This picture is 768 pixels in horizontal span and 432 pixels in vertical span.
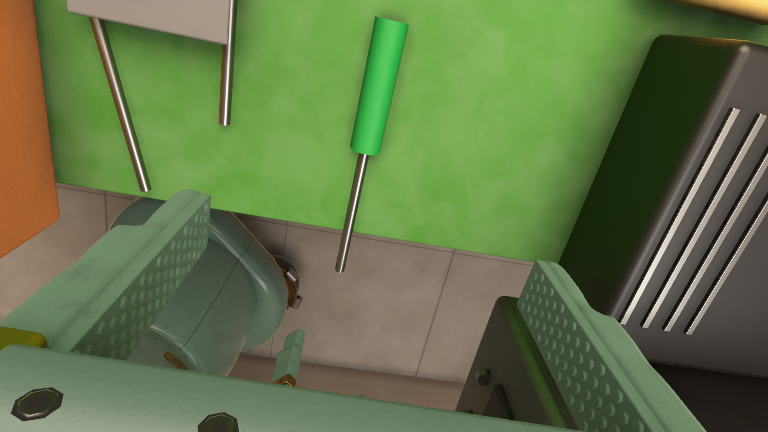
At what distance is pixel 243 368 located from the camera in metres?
1.409

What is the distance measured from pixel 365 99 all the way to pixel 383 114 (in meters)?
0.020

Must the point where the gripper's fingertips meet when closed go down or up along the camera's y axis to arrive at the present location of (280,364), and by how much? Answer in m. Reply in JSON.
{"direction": "down", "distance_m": 0.135}

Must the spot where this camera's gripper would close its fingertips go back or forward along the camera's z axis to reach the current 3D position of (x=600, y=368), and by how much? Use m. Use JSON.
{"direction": "back", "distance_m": 0.044}

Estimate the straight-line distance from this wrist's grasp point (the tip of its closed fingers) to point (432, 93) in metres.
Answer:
0.262

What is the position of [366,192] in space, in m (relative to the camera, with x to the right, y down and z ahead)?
(-0.017, -0.022, 0.418)

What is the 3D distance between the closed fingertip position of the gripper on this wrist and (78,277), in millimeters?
85

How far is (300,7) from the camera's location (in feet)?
1.148

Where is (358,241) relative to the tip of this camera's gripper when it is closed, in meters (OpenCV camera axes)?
(-0.072, 0.062, 1.148)

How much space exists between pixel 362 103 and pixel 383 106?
18 millimetres

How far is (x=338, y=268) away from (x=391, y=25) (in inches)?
9.14

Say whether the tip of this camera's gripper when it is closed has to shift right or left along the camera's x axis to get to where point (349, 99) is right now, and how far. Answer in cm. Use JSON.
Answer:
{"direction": "left", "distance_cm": 2.6}

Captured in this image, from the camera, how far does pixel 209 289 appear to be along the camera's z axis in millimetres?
881

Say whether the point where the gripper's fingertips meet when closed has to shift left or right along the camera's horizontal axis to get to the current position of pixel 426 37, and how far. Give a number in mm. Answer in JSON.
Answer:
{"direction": "right", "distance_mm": 38}

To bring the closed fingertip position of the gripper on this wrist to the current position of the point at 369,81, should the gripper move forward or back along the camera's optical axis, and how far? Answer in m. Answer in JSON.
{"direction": "forward", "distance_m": 0.213}

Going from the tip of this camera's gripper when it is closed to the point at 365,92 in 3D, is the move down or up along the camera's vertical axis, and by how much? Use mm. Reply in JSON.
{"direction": "up", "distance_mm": 116}

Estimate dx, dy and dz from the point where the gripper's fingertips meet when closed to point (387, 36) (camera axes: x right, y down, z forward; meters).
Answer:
(0.006, -0.154, 0.196)

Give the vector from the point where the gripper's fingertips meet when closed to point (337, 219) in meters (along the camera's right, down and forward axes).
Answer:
(-0.042, -0.009, 0.277)

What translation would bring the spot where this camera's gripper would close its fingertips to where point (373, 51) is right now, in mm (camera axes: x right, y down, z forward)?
(-5, -146, 204)

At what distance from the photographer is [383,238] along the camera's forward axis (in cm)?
129.8
